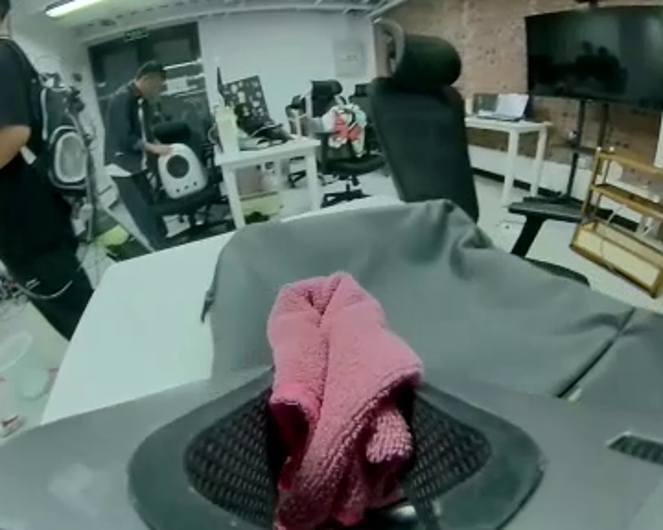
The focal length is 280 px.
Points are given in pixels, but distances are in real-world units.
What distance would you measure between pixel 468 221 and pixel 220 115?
1.491m

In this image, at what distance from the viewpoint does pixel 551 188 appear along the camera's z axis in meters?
2.322

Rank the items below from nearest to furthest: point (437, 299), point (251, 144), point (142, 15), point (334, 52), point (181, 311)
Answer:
point (437, 299) → point (181, 311) → point (251, 144) → point (142, 15) → point (334, 52)

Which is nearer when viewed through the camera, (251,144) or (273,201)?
(251,144)

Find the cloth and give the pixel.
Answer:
[334, 389]

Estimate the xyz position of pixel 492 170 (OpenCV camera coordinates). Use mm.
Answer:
(1930, -1095, 2926)

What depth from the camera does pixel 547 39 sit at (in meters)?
1.514

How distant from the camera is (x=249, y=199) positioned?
2511 millimetres

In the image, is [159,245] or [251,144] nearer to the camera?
[251,144]

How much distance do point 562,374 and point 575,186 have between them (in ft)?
9.673

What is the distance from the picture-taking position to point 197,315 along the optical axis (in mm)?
340

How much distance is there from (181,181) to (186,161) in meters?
0.170

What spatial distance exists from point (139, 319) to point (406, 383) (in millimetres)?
384

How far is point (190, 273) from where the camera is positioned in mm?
427

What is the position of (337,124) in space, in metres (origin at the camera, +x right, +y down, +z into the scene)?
(0.055, -1.158, 2.110)

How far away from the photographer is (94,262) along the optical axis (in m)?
2.128

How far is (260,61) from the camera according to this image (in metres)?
3.803

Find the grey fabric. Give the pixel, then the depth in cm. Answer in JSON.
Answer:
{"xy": [525, 295], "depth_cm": 20.8}

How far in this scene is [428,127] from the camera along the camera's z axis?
62.6cm
